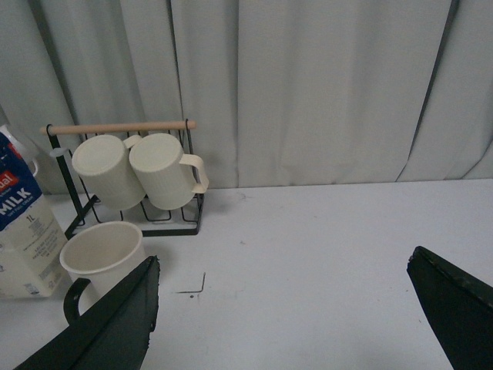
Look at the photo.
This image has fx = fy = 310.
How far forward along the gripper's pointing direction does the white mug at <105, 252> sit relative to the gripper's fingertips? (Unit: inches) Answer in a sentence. Moving straight along its axis, the tool tip reaches the level of the white mug at <105, 252> after 9.4 in.
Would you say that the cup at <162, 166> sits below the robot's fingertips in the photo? No.
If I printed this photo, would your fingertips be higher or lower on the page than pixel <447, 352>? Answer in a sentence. In the photo, the fingertips appear higher than pixel <447, 352>.
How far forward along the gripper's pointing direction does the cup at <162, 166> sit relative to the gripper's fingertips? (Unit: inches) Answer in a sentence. Moving straight along its axis, the tool tip reaches the level of the cup at <162, 166> after 12.0 in.
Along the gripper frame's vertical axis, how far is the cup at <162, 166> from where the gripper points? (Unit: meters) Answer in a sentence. For the arm to point straight at the cup at <162, 166>, its up/down shift in the tool frame is 0.114 m down.
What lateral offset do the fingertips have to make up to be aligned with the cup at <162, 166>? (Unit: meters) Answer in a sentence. The TCP must translate sideways to align with the cup at <162, 166>, by 0.125 m to the left.
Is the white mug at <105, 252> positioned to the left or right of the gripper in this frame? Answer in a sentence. From the hand's current position, the white mug at <105, 252> is to the left.
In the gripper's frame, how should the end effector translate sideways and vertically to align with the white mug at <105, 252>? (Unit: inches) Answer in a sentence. To center the white mug at <105, 252> on the tool axis, the gripper moves 7.9 in to the left and 8.4 in down.
